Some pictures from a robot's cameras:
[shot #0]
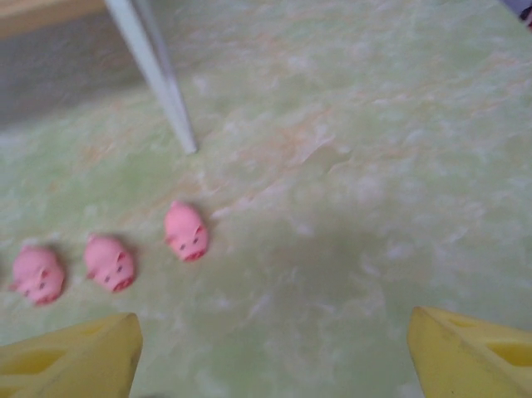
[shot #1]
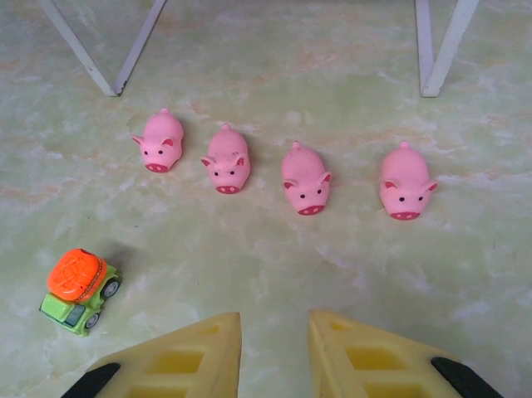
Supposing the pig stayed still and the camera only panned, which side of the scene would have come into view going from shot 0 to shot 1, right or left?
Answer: left
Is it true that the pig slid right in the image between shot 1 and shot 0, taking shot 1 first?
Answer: no
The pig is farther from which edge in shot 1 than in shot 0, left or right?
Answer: left
